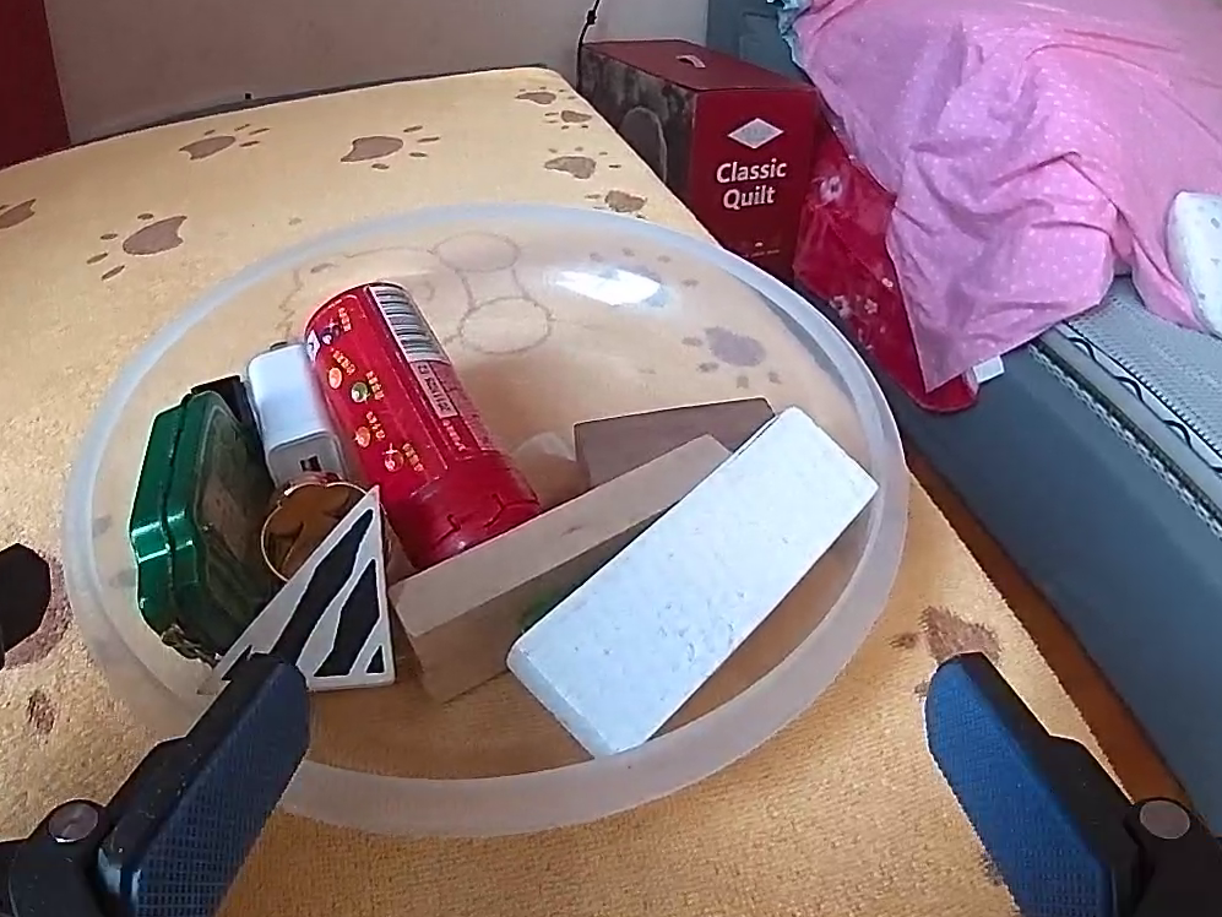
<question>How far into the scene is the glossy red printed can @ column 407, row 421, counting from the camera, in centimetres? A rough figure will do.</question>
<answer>18 centimetres</answer>
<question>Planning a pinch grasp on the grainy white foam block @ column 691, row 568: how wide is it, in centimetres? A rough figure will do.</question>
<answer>3 centimetres</answer>
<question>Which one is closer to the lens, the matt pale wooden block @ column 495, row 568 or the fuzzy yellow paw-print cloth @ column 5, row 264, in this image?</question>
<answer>the matt pale wooden block</answer>
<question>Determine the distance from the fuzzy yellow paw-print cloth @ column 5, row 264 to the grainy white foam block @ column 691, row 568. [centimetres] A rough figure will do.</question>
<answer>42 centimetres</answer>
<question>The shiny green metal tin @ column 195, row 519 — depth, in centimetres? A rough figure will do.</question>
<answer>15 centimetres</answer>
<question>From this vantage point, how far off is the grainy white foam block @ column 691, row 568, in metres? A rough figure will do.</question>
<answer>0.15 metres</answer>
